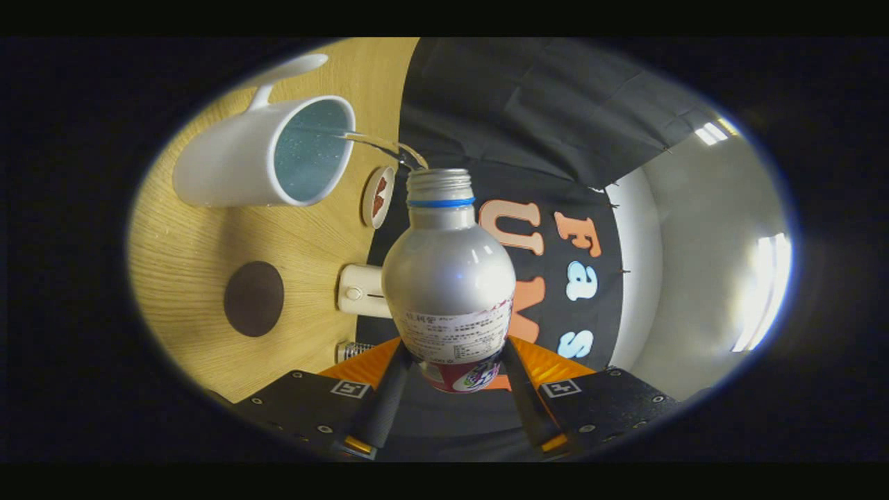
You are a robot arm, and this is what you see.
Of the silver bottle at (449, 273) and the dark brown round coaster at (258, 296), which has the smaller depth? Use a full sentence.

For the silver bottle at (449, 273) versus the dark brown round coaster at (258, 296), closer to the camera is the silver bottle.

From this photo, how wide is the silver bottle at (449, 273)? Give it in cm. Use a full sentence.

A grasp on the silver bottle at (449, 273) requires a jaw opening of about 6.1 centimetres.

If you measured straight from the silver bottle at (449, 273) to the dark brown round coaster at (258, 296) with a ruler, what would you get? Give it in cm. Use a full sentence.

Measured point to point, the silver bottle at (449, 273) and the dark brown round coaster at (258, 296) are 21.7 centimetres apart.

